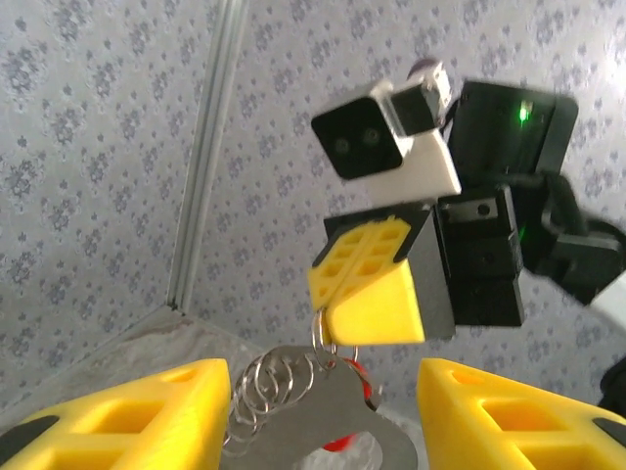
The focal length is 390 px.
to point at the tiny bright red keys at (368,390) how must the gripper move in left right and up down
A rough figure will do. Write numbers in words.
Sixteen millimetres right, thirty-five millimetres down

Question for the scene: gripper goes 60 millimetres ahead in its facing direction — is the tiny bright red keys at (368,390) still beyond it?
No

